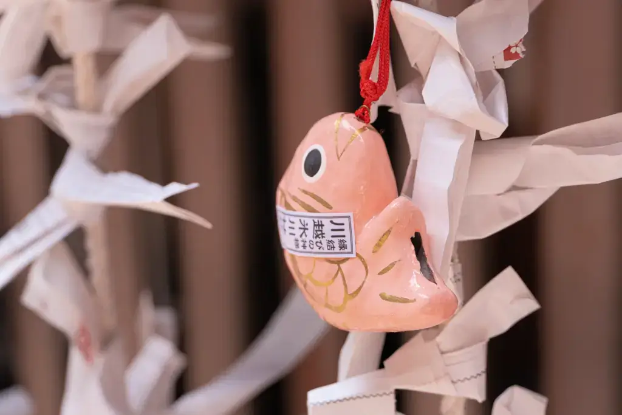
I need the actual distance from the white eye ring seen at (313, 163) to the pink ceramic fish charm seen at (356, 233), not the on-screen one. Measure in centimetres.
2.2 cm
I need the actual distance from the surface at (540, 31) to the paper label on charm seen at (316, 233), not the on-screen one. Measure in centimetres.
10.7 cm
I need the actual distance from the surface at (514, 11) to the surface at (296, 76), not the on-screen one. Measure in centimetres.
11.4 cm
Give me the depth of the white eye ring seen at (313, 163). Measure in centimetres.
23.8 cm
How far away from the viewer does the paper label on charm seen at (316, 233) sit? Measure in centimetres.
23.5 cm
